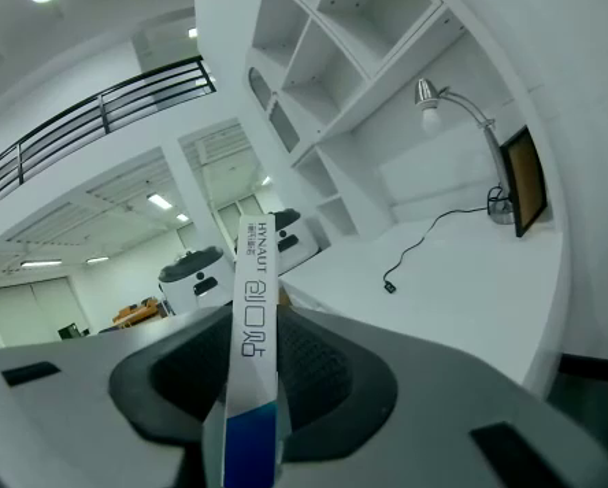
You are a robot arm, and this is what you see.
Q1. Need depth of the surface at (88,213) from the camera.
A1. Roughly 7.4 ft.

Q2. camera-to-surface at (201,210) minus camera-to-packet at (252,362)?
A2. Roughly 6.2 ft.

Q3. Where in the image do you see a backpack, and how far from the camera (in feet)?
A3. Not in this picture.

Q4. Is it the surface at (82,288) or the surface at (112,211) that's closer to the camera?
A4. The surface at (112,211).

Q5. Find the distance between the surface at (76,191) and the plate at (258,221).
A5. Can't see any plate.

